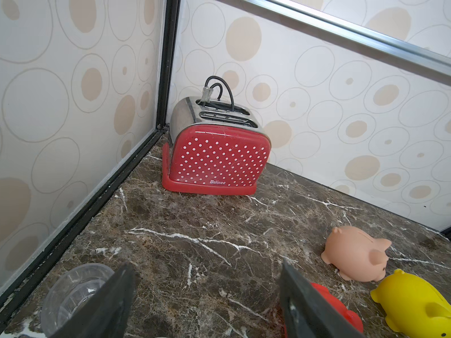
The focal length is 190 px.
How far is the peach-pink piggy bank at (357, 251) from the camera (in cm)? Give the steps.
Real size ≈ 11.4 cm
Endpoints: (347, 280), (365, 232)
Apparent size = sqrt((365 - 347)^2 + (280 - 232)^2) = 51 px
Depth = focal length * real size / apparent size = 190 * 11.4 / 51 = 42.5 cm
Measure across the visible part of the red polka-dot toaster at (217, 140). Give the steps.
Real size ≈ 24.0 cm
Endpoints: (208, 194), (224, 102)
Apparent size = sqrt((224 - 208)^2 + (194 - 102)^2) = 93 px
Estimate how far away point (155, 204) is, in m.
0.47
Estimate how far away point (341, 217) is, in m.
0.62
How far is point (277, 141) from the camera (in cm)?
72.0
